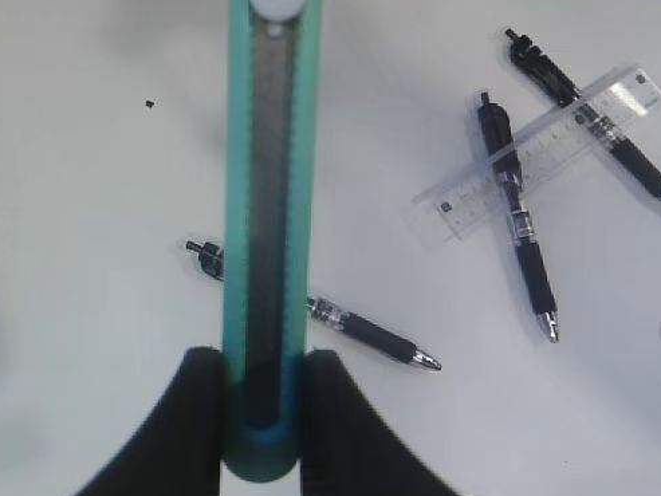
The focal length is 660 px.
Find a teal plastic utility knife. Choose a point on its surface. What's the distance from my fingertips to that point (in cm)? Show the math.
Where the fingertips would meet: at (263, 399), depth ≈ 12.0 cm
Teal plastic utility knife: at (275, 193), depth ≈ 10.6 cm
Ahead = object depth − fingertip depth = 10.6 − 12.0 = -1.4 cm
Right of the fingertips ≈ 0.2 cm
Down from the fingertips ≈ -3.7 cm
Straight-line distance = √(ahead² + right² + down²) = √((-1.4)² + 0.2² + (-3.7)²) = 4.0 cm
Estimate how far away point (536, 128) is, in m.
0.383
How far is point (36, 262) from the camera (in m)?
0.346
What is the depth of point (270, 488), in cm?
32.5
